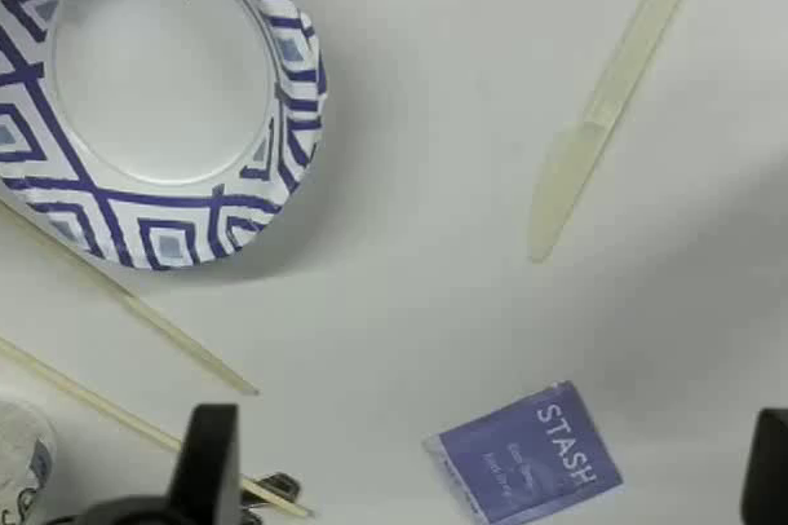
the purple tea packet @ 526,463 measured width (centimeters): 7.5
